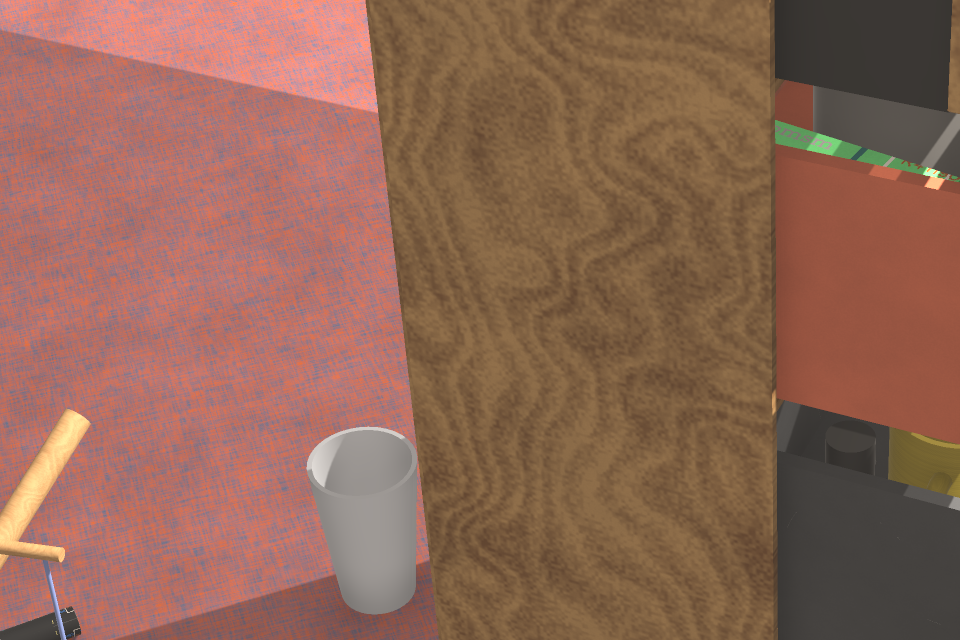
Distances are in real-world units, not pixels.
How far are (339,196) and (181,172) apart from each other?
0.130 meters

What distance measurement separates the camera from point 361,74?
2065mm

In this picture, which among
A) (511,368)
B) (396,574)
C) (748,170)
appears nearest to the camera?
(748,170)

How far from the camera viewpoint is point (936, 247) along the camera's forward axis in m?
1.078

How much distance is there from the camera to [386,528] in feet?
5.005

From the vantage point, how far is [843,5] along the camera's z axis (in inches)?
40.56

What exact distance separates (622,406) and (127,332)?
0.689 meters

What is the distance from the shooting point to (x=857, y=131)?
1.265 metres

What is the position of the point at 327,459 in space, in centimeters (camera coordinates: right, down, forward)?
(-9.1, 8.3, 155.2)

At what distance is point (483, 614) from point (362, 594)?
23.7 centimetres

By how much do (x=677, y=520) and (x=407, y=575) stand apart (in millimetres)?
366

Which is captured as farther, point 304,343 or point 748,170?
point 304,343

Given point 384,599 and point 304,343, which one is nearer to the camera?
point 384,599

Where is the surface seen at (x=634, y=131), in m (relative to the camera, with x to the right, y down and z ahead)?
(0.066, -0.080, 1.104)

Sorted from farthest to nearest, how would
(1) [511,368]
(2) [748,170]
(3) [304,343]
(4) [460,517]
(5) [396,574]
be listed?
(3) [304,343], (5) [396,574], (4) [460,517], (1) [511,368], (2) [748,170]

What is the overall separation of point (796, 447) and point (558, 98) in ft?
1.112

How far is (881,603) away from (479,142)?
0.289 meters

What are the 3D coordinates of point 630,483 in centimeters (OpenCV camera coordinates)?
(7.1, 7.7, 123.1)

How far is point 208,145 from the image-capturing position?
1.999 m

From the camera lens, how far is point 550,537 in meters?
1.279

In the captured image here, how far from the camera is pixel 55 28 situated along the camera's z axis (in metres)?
2.157

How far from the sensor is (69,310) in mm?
1843
